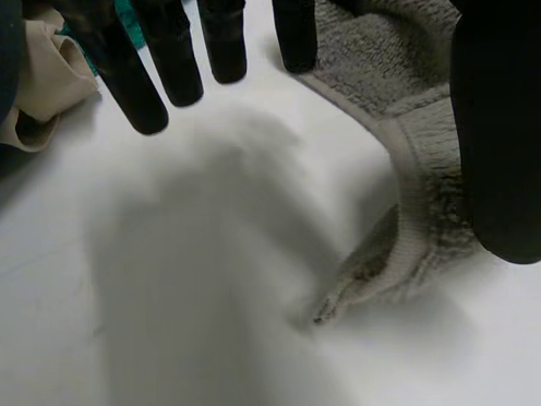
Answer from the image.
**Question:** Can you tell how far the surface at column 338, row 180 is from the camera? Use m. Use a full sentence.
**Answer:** From the viewpoint of this photo, the surface at column 338, row 180 is 0.199 metres away.

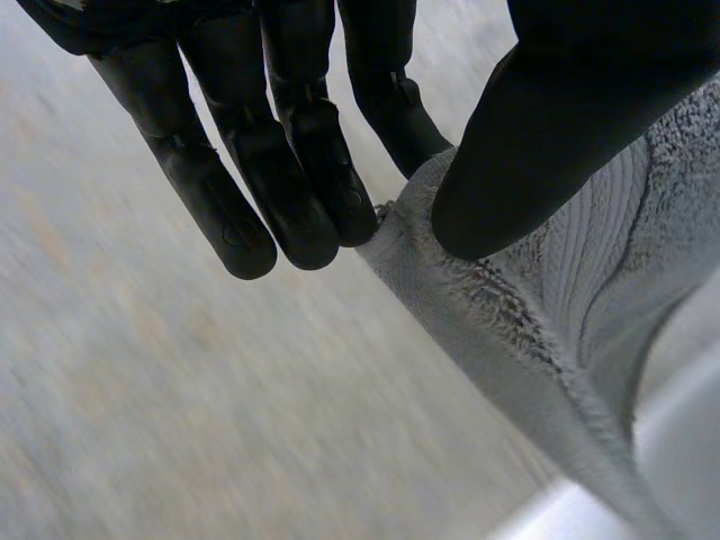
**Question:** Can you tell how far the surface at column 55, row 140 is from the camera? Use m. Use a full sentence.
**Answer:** From the viewpoint of this photo, the surface at column 55, row 140 is 0.523 metres away.

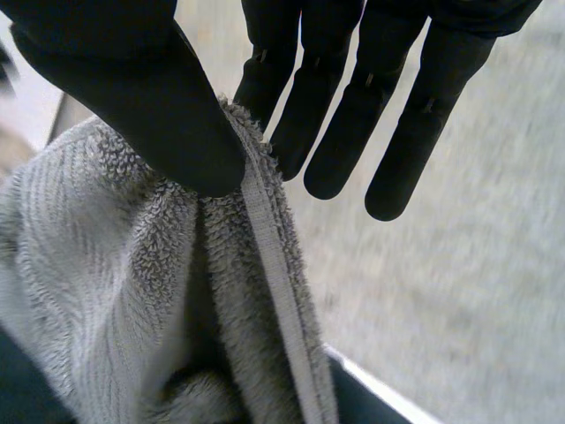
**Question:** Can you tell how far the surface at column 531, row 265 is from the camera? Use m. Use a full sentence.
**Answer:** From the viewpoint of this photo, the surface at column 531, row 265 is 0.483 metres away.

